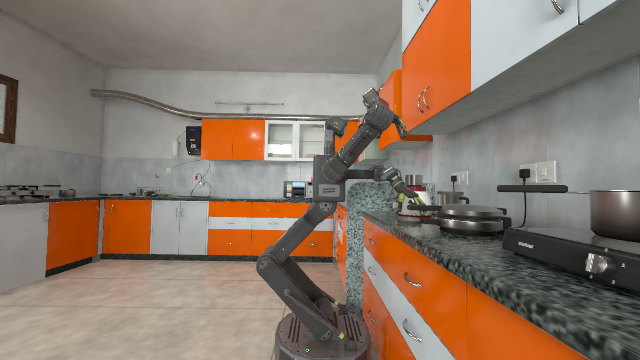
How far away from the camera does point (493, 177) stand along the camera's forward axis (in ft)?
4.183

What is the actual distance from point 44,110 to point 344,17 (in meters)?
3.869

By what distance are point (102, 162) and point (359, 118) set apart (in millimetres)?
4124

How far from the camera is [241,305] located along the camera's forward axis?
2056 millimetres

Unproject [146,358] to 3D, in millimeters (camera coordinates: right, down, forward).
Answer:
(-1022, 1051, 1407)

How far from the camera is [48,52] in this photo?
3.045 meters

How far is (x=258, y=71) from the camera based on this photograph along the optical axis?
388.7 cm

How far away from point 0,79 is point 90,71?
1145 mm

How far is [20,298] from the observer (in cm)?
211.3

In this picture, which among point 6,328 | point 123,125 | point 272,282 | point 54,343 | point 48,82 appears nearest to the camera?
point 272,282

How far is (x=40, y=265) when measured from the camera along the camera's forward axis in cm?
247.8

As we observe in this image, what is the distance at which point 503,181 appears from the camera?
1206mm

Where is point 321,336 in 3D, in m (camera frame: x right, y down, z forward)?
(0.007, 0.770, 1.175)

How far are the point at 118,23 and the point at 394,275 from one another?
12.808ft

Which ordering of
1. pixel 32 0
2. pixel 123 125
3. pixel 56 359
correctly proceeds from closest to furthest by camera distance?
pixel 56 359, pixel 32 0, pixel 123 125

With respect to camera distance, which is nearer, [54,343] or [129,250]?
[54,343]

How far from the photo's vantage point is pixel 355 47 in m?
3.182

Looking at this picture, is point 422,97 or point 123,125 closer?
point 422,97

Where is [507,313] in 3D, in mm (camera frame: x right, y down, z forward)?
(334, 238, 425)

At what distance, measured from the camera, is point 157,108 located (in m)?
3.615

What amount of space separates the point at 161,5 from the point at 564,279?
11.693 feet

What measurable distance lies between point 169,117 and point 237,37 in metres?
1.810

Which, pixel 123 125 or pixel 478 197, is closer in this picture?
pixel 478 197
